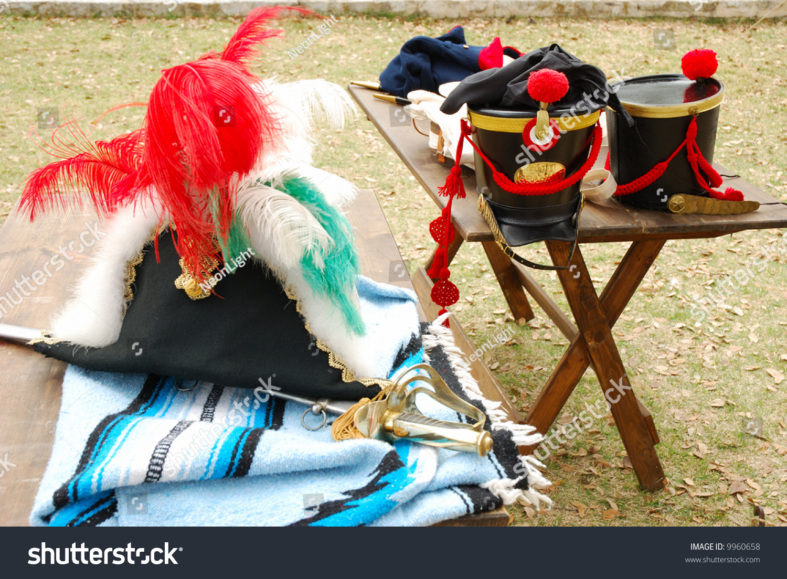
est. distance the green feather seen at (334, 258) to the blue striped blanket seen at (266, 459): 0.3 meters
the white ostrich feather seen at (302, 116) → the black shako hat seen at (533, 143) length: 0.3 meters
